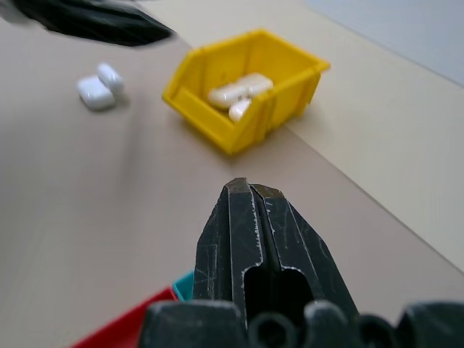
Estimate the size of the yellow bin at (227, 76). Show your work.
Real size ~ 15.2 cm
Edges: (189, 52), (290, 116)
Size in pixels = sqrt((290 - 189)**2 + (116 - 52)**2) = 120 px
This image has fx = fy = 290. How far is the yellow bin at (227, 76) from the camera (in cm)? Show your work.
Distance = focal length * real size / size in pixels = 290 * 15.2 / 120 = 36.7 cm
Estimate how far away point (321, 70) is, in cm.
34.7
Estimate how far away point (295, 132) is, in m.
0.39
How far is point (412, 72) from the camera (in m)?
0.57
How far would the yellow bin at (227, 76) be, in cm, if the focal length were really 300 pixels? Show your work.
Distance = focal length * real size / size in pixels = 300 * 15.2 / 120 = 38.0 cm
